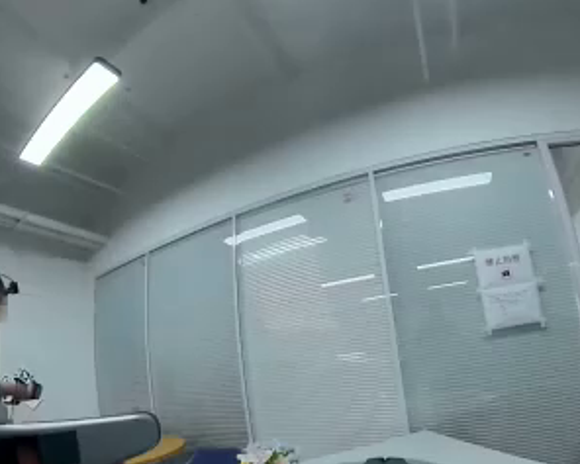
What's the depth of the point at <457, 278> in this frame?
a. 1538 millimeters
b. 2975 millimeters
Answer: a.
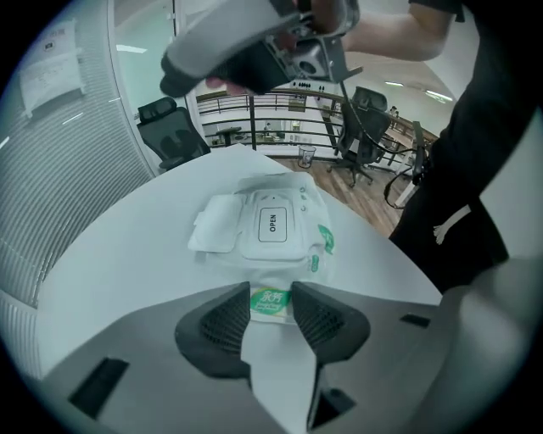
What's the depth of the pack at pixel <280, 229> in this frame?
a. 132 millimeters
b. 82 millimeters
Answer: a.
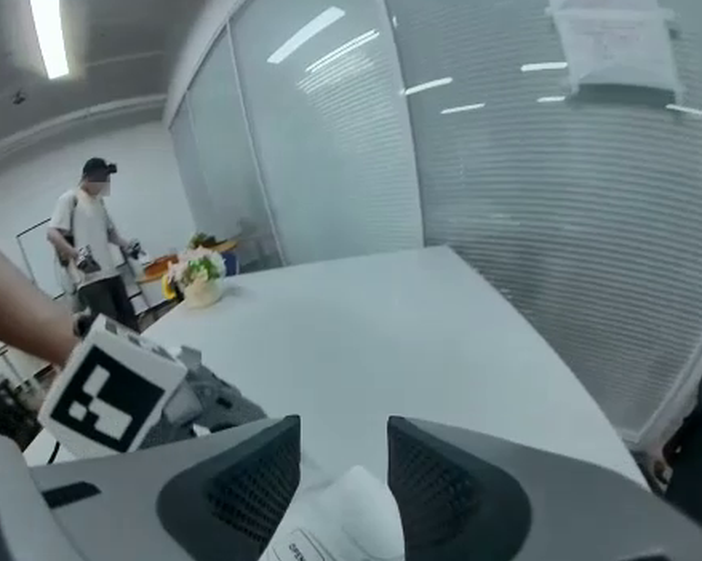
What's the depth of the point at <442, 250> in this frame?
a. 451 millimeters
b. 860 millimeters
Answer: b.
